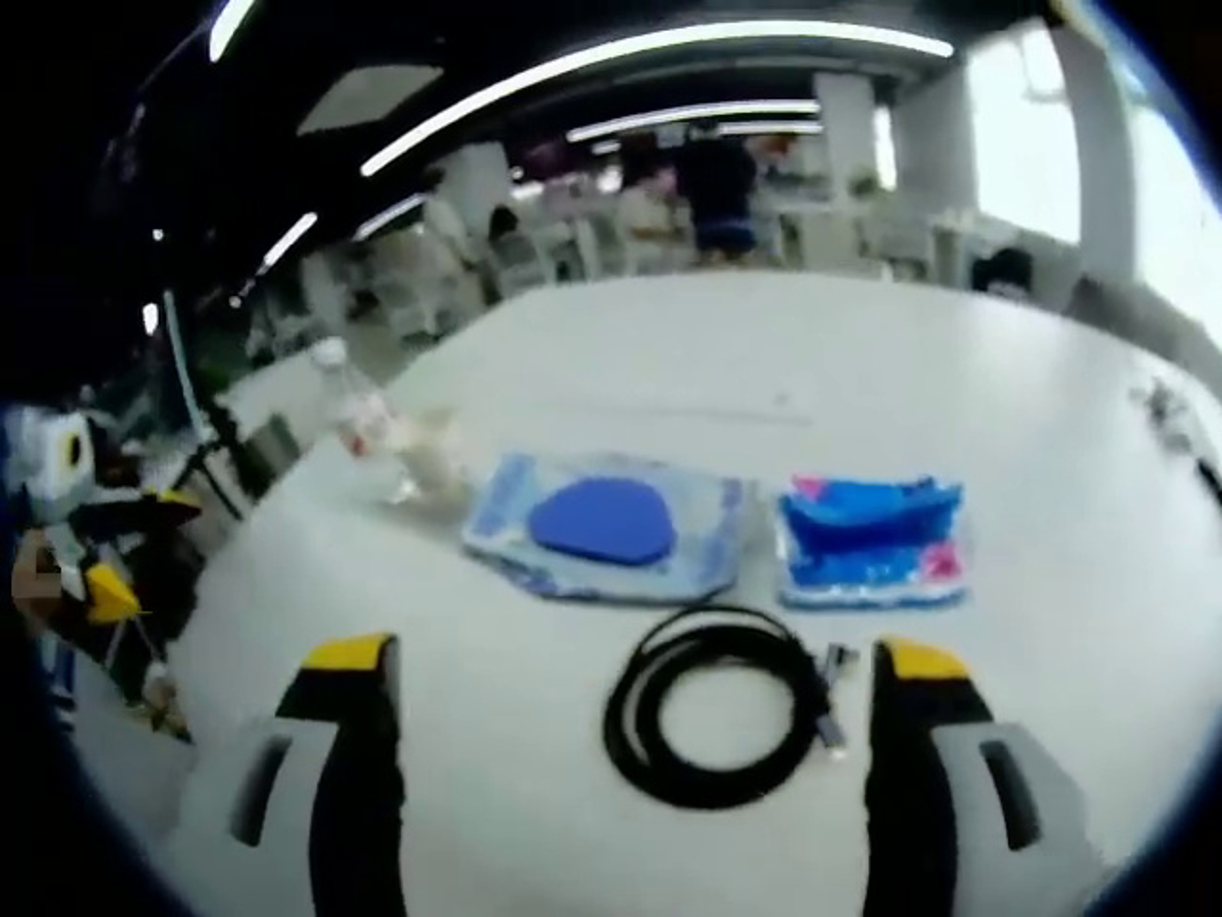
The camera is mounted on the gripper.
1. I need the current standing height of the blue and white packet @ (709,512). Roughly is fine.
2 cm.
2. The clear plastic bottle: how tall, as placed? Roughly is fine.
16 cm.
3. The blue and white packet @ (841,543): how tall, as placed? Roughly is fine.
4 cm.
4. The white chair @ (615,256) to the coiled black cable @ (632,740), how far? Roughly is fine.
257 cm.
